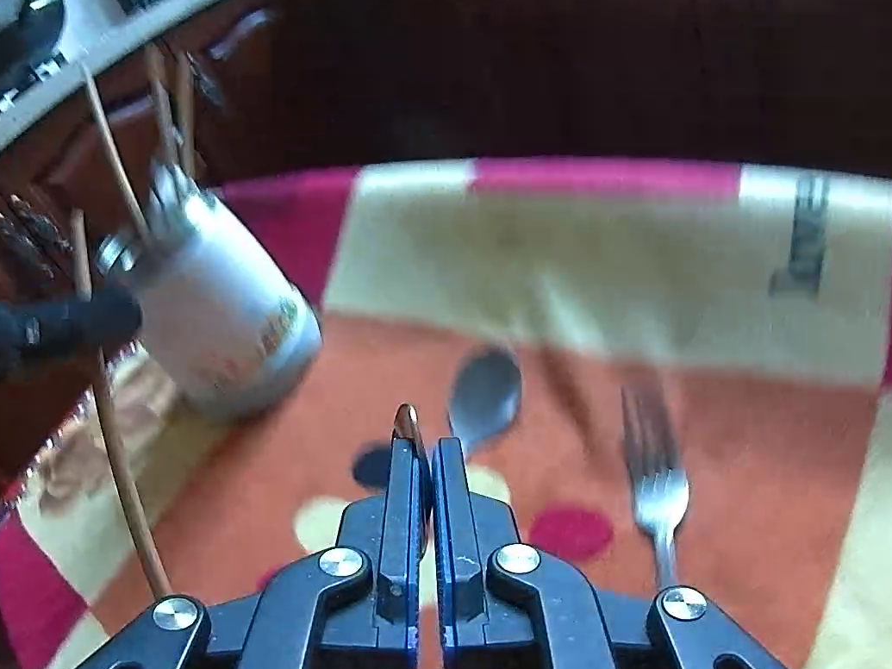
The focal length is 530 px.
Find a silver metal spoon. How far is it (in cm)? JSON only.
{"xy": [483, 395], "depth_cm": 26.6}
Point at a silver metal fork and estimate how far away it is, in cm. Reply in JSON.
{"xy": [656, 481], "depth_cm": 19.9}
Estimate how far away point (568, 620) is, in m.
0.063
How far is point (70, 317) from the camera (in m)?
0.147
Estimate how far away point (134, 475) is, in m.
0.335
